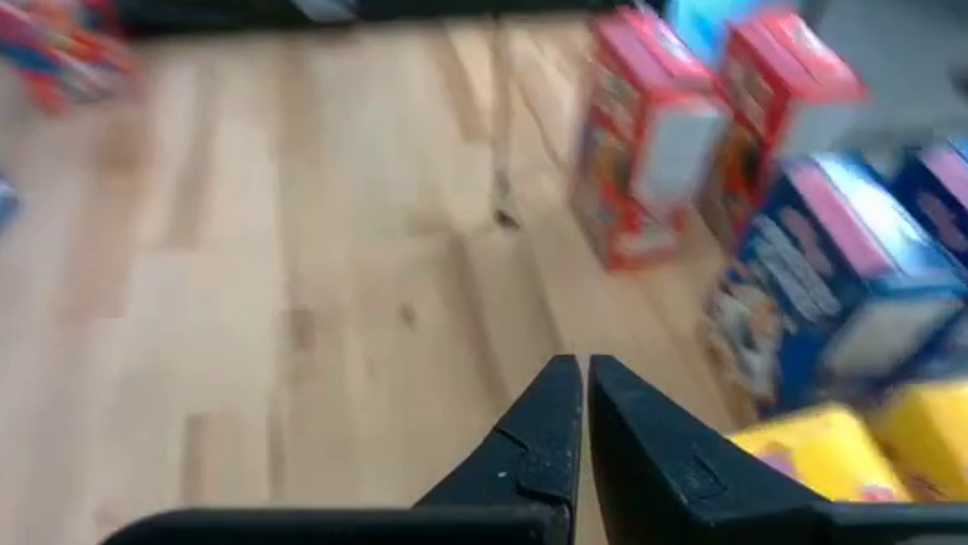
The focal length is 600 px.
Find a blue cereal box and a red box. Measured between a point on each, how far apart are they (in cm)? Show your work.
Blue cereal box: pixel (844, 286), depth ≈ 21.3 cm
Red box: pixel (784, 72), depth ≈ 28.9 cm
Gap across the image ≈ 10.5 cm
Depth gap = 28.9 − 21.3 = 7.6 cm
Distance = √(gap across the image² + depth gap²) = √(10.5² + 7.6²) = 13.0 cm
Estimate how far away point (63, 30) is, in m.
0.44
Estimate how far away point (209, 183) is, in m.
0.44
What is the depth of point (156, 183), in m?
0.44
